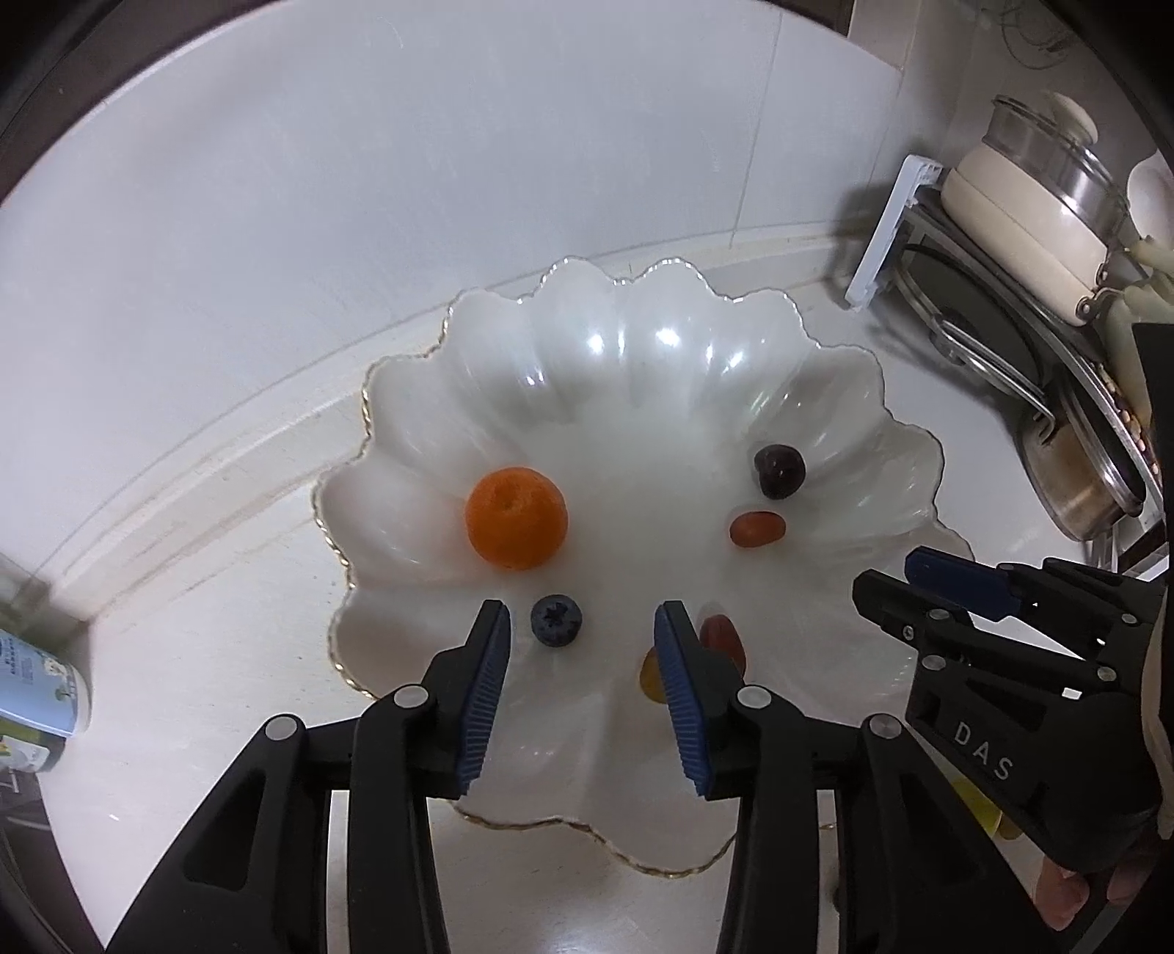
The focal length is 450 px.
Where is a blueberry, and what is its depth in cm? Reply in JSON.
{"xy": [556, 617], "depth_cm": 18.7}
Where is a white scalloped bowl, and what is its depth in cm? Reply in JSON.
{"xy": [642, 392], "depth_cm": 25.8}
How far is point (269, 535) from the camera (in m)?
0.22
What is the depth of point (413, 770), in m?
0.06
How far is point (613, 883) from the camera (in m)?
0.15
